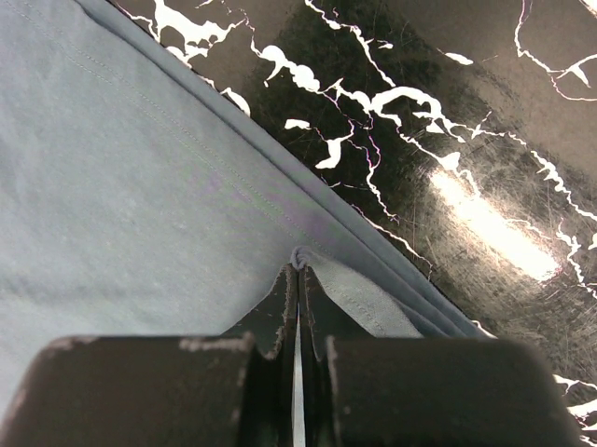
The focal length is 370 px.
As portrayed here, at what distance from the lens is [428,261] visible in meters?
0.169

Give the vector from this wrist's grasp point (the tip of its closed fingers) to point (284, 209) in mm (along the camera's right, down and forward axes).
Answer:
(-7, -28, 29)

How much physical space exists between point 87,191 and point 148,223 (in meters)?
0.041

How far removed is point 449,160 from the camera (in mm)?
152

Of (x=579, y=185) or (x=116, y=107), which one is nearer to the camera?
(x=579, y=185)

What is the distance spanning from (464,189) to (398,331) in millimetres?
69

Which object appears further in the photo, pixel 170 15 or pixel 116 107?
pixel 116 107

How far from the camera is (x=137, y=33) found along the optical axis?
6.51 inches

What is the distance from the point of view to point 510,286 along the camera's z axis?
0.164 meters

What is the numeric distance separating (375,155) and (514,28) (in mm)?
67

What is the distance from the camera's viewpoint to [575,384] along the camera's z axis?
173mm

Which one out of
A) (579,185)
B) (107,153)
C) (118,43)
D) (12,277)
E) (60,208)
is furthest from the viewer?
(12,277)

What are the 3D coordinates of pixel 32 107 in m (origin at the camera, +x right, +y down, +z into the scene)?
(-0.145, -0.064, 0.194)

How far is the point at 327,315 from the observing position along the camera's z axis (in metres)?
0.093

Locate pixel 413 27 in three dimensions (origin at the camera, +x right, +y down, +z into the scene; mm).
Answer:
(43, -77, 138)

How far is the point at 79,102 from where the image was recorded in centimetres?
18.5

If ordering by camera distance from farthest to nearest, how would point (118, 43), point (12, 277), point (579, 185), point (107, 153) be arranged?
point (12, 277)
point (107, 153)
point (118, 43)
point (579, 185)

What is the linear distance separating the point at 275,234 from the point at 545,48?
0.133 metres

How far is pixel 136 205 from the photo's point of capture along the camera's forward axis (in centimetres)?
19.9

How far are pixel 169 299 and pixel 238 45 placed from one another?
14.5cm

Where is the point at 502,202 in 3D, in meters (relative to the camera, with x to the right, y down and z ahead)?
(0.084, -0.011, 0.153)

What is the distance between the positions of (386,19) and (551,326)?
0.153 metres

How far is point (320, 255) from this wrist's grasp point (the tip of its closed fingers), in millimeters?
31

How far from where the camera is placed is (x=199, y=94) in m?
0.168

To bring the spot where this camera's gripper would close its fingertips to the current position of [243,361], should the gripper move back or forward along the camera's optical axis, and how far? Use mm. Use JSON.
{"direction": "back", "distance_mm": 112}

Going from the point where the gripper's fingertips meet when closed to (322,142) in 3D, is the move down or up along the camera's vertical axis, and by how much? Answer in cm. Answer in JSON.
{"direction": "up", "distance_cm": 5.7}

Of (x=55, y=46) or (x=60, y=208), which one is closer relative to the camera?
(x=55, y=46)
